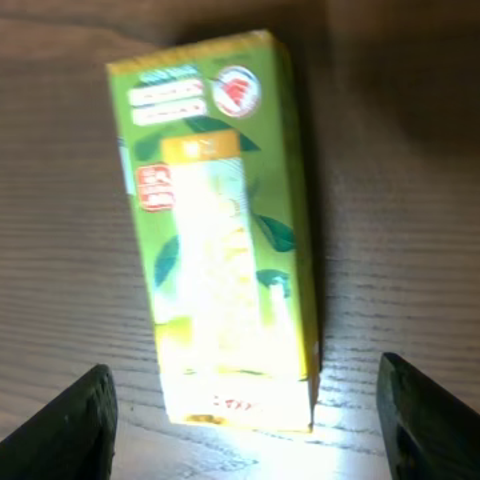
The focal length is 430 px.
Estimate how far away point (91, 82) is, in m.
0.18
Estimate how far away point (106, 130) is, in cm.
18.5
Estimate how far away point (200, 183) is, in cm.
14.0
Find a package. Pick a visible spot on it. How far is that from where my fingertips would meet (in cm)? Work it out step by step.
Where the fingertips would meet: pixel (235, 397), depth ≈ 9.5 cm
Package: pixel (206, 115), depth ≈ 13.4 cm
Ahead = object depth - fingertip depth = 13.4 - 9.5 = 3.9 cm
Right of the fingertips ≈ -0.9 cm
Down from the fingertips ≈ -7.3 cm
Straight-line distance = √(ahead² + right² + down²) = √(3.9² + (-0.9)² + (-7.3)²) = 8.3 cm
